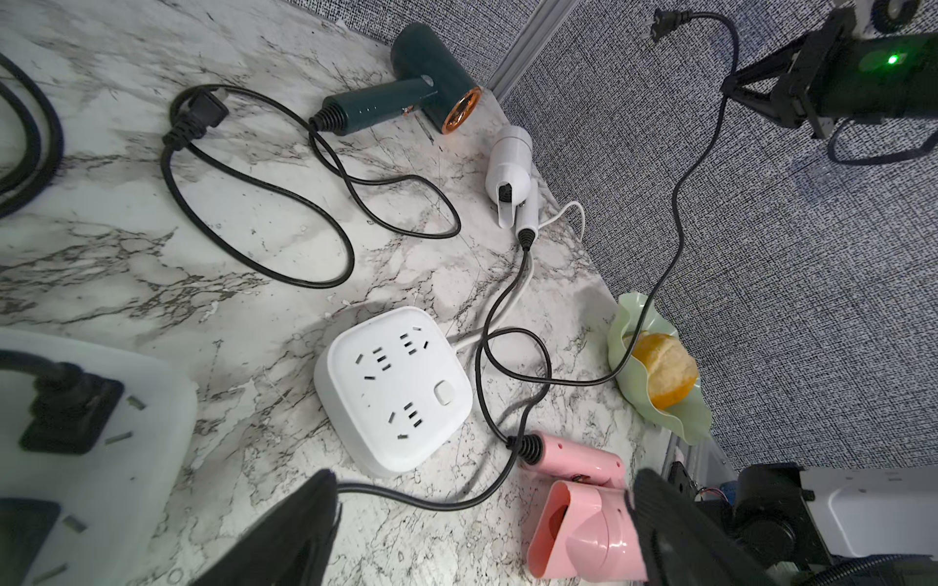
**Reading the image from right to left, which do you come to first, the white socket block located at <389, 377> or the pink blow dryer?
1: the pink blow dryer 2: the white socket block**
1

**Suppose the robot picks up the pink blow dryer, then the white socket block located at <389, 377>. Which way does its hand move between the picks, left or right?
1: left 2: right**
1

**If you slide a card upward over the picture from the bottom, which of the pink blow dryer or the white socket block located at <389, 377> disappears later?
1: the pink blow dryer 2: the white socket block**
2

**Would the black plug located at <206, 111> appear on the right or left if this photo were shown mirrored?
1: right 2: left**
1

